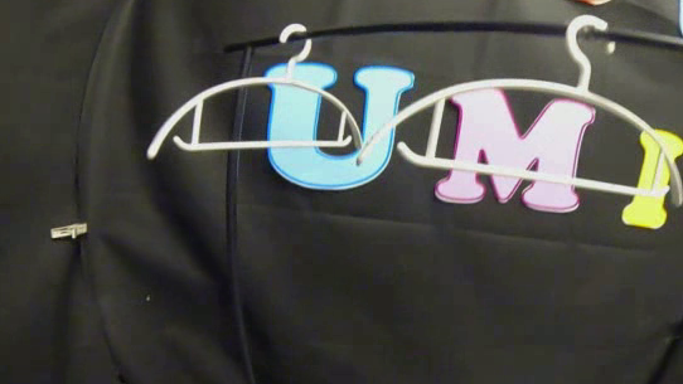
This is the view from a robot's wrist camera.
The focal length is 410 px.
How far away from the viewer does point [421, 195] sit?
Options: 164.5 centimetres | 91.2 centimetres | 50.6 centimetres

91.2 centimetres

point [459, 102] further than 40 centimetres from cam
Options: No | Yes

Yes

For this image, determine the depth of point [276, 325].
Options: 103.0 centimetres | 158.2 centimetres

103.0 centimetres

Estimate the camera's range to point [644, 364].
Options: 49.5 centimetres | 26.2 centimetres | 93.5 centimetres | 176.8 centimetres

93.5 centimetres

